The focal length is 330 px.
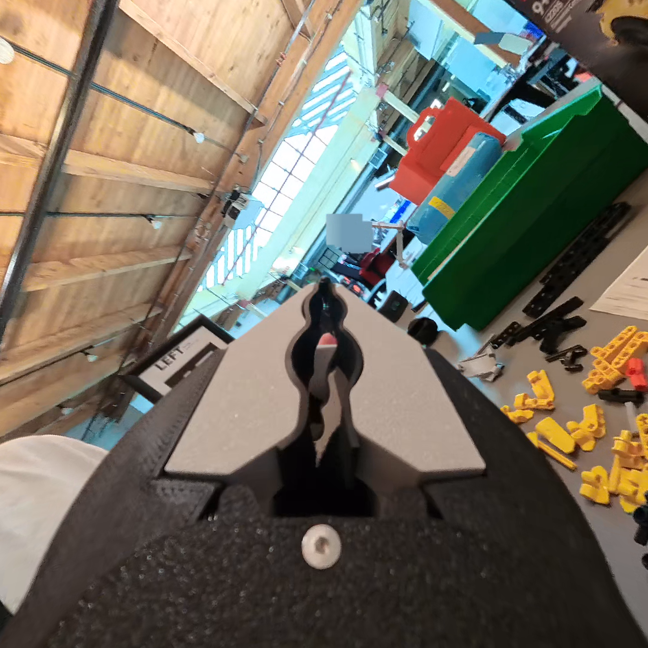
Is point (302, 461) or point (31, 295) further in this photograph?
point (31, 295)

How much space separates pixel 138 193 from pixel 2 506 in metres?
4.573

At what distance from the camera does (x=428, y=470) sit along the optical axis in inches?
2.51

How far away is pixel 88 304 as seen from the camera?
4.510m

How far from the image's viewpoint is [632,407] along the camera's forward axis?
20.3cm

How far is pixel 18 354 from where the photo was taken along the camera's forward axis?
3842mm

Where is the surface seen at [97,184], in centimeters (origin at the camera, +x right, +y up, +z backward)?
(-234.1, 144.2, -339.9)

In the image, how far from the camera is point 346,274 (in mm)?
3503

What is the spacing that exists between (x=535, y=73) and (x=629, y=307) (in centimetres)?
340.9

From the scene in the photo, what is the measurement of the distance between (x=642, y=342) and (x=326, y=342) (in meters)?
0.218

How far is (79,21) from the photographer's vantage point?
2.353m

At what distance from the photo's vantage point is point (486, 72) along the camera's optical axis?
4.884 meters

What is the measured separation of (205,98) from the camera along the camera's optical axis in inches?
154.93

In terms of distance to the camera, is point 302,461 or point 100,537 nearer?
point 100,537

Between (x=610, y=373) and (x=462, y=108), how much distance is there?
1315mm

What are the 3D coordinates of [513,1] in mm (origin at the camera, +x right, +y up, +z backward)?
(192, 328, -328)

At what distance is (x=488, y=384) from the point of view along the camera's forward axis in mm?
357

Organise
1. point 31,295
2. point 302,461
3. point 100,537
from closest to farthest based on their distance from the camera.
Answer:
point 100,537
point 302,461
point 31,295

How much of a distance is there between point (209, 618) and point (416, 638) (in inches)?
1.05

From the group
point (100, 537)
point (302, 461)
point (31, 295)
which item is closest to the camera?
point (100, 537)

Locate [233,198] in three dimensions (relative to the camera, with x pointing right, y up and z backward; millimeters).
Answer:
(-1355, 1863, -4868)

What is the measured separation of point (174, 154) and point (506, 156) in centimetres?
456.3
